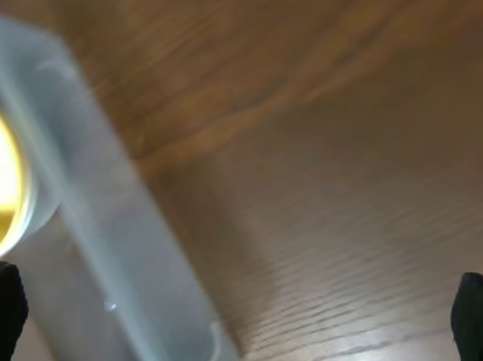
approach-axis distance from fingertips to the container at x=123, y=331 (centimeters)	18.4
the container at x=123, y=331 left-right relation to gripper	left
